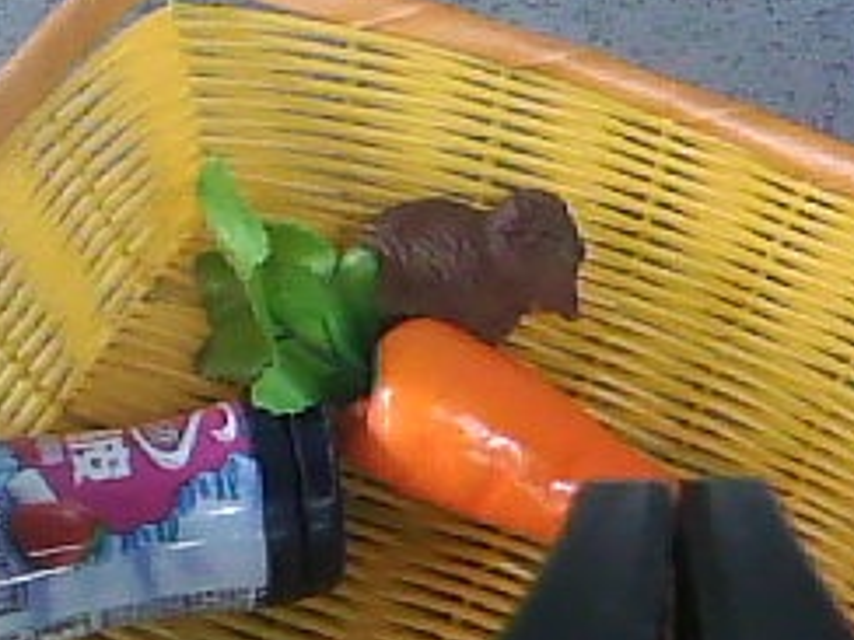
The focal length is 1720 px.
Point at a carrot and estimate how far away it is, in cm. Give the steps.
Pixel: (460, 421)
Endpoints: (469, 517), (543, 378)
Size in pixels = √((543 − 469)² + (517 − 378)²) = 157 px
Actual size ≈ 3.7 cm
Distance from the camera = focal length × actual size / size in pixels = 1720 × 3.7 / 157 = 40.5 cm
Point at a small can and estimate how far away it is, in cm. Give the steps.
Pixel: (204, 508)
Endpoints: (136, 427), (166, 614)
Size in pixels = √((166 − 136)² + (614 − 427)²) = 189 px
Actual size ≈ 4.1 cm
Distance from the camera = focal length × actual size / size in pixels = 1720 × 4.1 / 189 = 37.3 cm
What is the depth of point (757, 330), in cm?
47.7
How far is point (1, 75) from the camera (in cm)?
41.4
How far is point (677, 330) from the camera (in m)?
0.476
